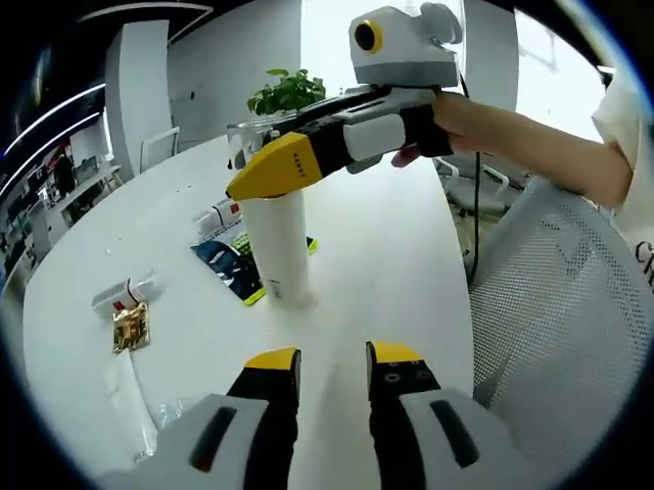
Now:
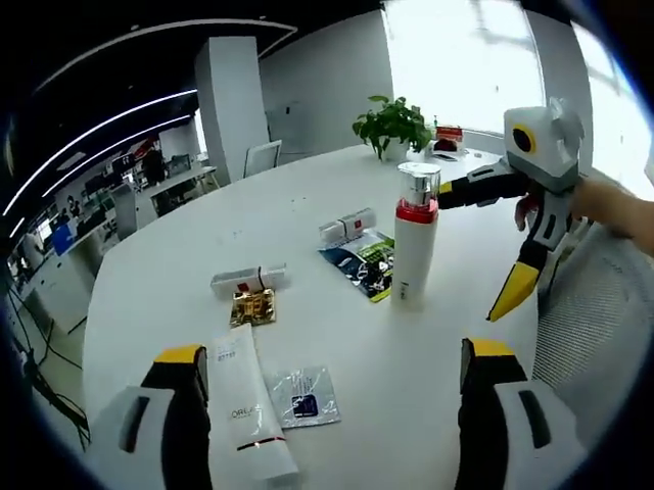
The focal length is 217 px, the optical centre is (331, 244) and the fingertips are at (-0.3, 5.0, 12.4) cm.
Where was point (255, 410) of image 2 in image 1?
[147, 454]
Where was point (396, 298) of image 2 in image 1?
[273, 298]
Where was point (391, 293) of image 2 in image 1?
[267, 292]
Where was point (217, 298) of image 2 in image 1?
[102, 321]
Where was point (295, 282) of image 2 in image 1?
[168, 289]
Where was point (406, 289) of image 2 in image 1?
[277, 287]
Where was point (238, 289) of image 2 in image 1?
[115, 308]
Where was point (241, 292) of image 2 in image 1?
[119, 311]
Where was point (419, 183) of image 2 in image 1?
[260, 140]
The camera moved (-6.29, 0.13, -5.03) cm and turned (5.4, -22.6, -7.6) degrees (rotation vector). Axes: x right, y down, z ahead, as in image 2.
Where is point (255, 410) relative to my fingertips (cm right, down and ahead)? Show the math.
In image 1: (147, 454)
Lens distortion: too large to triangulate
Depth by eye ≈ 13.4 cm
Right of the camera ≈ -6.5 cm
Down from the camera ≈ 14.0 cm
From the fingertips = (right, down, depth) - fingertips = (-6.5, 14.0, 13.4) - (-0.3, 5.0, 12.4) = (-6.2, 9.0, 1.0) cm
Between the fingers? no
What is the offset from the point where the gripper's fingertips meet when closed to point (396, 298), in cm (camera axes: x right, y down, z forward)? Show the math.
In image 1: (273, 298)
Lens distortion: too large to triangulate
Depth by eye ≈ 24.7 cm
Right of the camera ≈ 7.8 cm
Down from the camera ≈ 6.5 cm
From the fingertips = (right, down, depth) - fingertips = (7.8, 6.5, 24.7) - (-0.3, 5.0, 12.4) = (8.1, 1.5, 12.3) cm
Between the fingers? no
